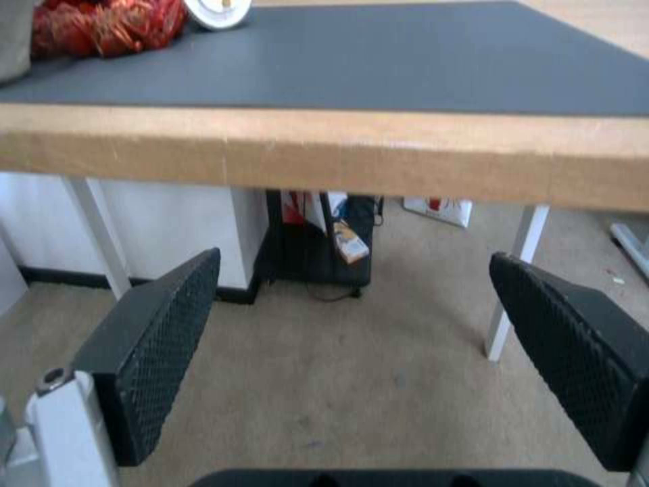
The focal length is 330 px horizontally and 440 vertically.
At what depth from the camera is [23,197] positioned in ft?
3.478

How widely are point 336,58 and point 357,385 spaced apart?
77.3 centimetres

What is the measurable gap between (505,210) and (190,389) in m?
1.401

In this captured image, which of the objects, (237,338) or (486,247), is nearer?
(237,338)

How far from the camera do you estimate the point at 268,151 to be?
0.156 metres

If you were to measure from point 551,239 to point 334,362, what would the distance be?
1.009 m

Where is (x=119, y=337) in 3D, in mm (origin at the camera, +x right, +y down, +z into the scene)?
(-47, 15, 74)

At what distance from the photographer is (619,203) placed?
0.438 ft

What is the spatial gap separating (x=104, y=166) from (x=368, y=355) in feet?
2.913

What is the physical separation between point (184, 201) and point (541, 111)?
98.5 cm

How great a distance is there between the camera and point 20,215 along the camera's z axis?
3.597 feet

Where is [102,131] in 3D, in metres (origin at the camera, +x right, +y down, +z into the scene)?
(-0.119, -0.046, 0.173)

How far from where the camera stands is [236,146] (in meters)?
0.158

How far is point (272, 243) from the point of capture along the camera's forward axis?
122.8 cm

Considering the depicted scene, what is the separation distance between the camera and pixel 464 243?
133.6 cm

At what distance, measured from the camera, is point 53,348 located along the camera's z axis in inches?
40.42

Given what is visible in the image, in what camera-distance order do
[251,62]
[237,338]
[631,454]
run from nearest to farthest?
[631,454] < [251,62] < [237,338]

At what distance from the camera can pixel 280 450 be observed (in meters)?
0.799

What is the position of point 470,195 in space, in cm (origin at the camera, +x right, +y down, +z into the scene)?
(6.4, -1.7, 14.5)

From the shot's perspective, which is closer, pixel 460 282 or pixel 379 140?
pixel 379 140

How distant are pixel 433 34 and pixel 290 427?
0.755 metres

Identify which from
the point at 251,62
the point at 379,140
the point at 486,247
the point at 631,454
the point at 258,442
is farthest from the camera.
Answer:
the point at 486,247

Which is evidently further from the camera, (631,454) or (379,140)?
(379,140)
